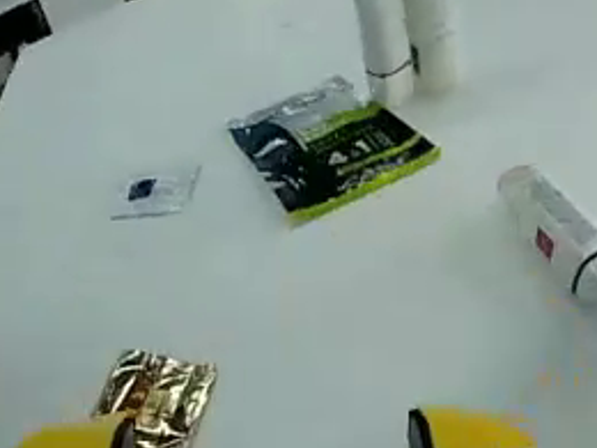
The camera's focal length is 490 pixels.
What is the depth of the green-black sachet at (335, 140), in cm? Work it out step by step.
Real size ≈ 11.5 cm
Edges: (261, 175), (393, 114)
Size in the image = √((393 - 261)² + (175 - 114)²) = 145 px
Distance from the camera = focal length × real size / size in the image = 490 × 11.5 / 145 = 38.9 cm
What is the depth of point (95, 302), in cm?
29.8
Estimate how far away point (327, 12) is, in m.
0.618
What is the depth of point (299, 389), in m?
0.218
